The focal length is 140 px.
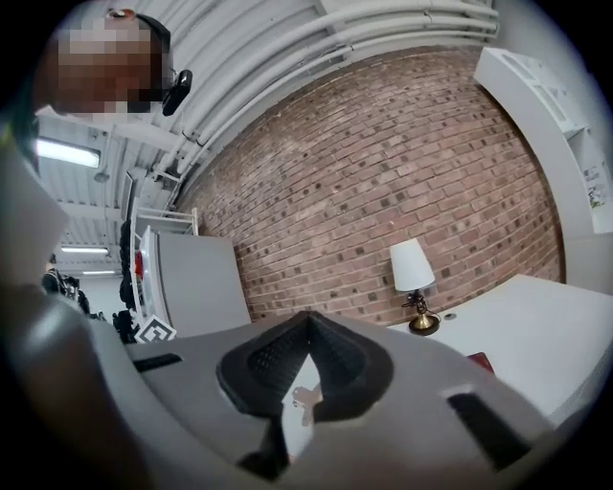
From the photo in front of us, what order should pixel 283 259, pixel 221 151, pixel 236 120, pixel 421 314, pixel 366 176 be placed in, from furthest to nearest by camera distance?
pixel 221 151 > pixel 236 120 > pixel 283 259 > pixel 366 176 > pixel 421 314

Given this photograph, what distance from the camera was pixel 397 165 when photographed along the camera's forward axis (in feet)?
2.000

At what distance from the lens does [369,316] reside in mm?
641

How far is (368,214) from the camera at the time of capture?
26.43 inches

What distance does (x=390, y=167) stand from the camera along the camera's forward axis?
0.624m

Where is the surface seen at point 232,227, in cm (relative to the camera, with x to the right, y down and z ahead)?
(-62.2, -10.1, 108.2)

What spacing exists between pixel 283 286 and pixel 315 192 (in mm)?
588

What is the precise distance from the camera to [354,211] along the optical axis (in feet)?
2.294

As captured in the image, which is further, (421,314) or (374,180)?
(374,180)

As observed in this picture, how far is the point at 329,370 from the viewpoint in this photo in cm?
7.4

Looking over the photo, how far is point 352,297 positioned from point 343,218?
403 mm

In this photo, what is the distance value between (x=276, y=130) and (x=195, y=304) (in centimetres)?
127.6

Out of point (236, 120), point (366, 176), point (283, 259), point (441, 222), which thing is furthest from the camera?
point (236, 120)

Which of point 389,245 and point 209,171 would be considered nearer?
point 389,245

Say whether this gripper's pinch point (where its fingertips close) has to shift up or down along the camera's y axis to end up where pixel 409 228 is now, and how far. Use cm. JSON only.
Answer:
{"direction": "up", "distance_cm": 10.6}

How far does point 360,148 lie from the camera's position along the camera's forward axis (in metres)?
0.688

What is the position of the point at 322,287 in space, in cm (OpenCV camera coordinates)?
(7.0, 25.8, 75.3)

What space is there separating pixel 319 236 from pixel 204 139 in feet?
4.614

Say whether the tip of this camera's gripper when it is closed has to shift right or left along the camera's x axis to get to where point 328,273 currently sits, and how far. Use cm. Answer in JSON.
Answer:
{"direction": "right", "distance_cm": 10.6}

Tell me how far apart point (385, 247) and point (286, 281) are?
581 millimetres

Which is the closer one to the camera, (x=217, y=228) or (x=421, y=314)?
(x=421, y=314)

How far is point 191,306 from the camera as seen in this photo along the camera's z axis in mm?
563

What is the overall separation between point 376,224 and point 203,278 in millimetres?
959

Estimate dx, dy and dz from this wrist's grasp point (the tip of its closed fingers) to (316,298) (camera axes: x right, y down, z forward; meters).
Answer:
(0.047, 0.270, 0.656)

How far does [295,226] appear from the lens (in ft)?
2.742

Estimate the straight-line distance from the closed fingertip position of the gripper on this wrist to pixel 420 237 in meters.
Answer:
0.691

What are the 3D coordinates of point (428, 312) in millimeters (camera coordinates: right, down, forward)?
(559, 341, 519)
